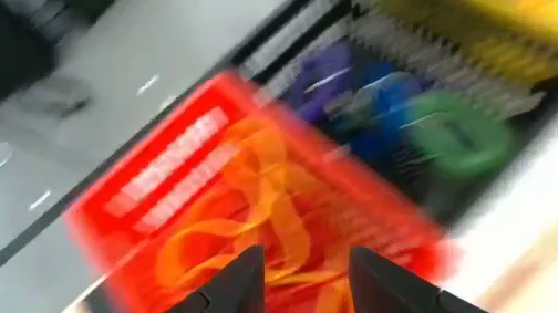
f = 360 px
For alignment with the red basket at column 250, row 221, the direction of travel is left.
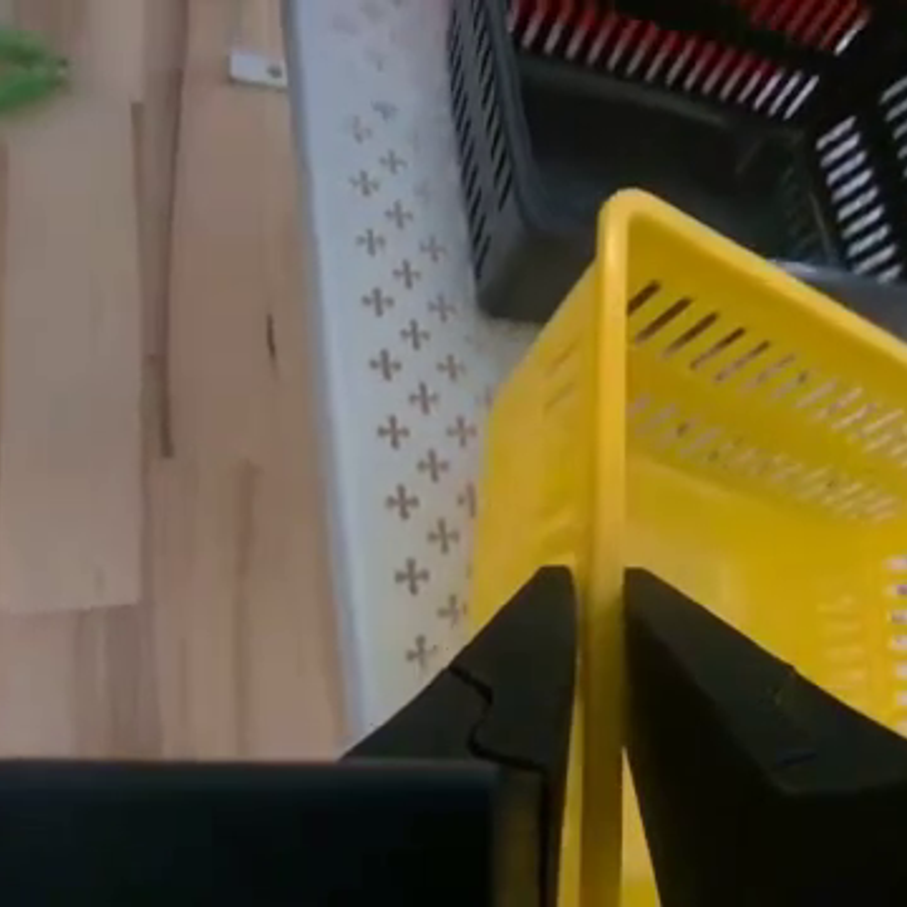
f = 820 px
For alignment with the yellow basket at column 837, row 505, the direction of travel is right.
